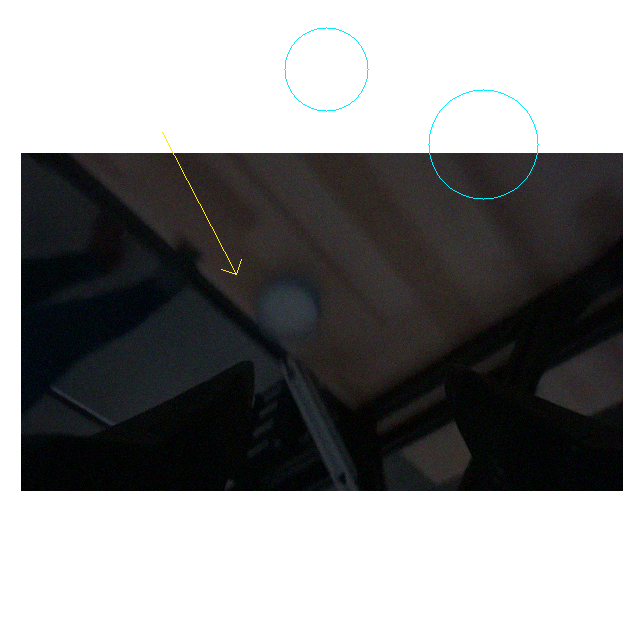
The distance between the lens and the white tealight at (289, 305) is 27.0 centimetres.
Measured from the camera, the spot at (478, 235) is 27.1 centimetres away.
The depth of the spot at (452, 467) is 39.6 centimetres.
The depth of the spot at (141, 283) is 30.7 centimetres.
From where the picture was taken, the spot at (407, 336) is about 32.3 centimetres away.
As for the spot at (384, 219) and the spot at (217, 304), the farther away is the spot at (217, 304).
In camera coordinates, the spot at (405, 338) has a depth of 32.5 centimetres.
